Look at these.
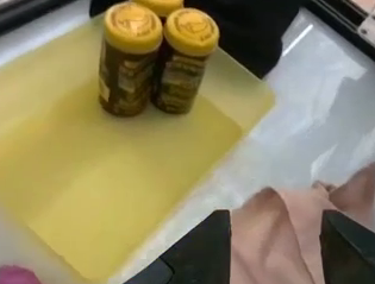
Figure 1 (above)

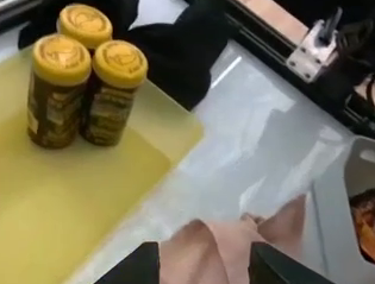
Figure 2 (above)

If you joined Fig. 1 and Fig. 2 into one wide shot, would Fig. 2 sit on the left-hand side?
no

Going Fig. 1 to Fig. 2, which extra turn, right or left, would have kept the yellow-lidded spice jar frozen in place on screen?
left

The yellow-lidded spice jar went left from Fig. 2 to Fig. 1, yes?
no

